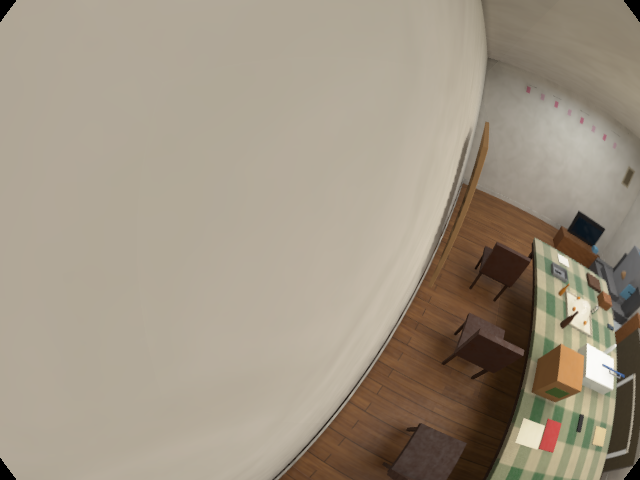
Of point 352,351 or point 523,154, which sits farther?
point 523,154

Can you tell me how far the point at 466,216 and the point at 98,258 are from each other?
477.3 cm

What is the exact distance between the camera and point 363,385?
202.6 cm

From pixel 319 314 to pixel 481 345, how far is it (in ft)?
6.57

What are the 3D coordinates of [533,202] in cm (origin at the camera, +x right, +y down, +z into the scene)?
(488.3, -85.8, 370.1)

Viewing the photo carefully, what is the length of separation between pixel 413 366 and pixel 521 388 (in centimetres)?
119.4

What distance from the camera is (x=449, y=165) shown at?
756 mm

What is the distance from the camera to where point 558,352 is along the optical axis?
991mm

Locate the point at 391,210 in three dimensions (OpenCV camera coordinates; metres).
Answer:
(0.091, -0.038, 0.287)

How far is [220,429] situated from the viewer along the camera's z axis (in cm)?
15.6

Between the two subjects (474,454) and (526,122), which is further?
(526,122)

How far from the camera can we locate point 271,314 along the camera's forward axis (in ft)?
0.49

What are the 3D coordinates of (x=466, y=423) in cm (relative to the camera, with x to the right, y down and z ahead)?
(150.8, 188.9, 152.9)

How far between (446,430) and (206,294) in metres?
2.71

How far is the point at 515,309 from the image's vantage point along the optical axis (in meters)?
2.37

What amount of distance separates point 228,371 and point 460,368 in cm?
281.3

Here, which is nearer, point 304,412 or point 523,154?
point 304,412

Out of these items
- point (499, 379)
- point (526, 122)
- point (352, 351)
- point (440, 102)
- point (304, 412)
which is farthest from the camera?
point (526, 122)

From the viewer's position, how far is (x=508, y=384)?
5.572 ft

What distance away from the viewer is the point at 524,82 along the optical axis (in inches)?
97.70

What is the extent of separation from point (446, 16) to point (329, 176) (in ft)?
1.20

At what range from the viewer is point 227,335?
4.70 inches

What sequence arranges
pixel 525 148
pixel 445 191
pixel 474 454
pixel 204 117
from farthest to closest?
pixel 525 148 > pixel 474 454 > pixel 445 191 > pixel 204 117
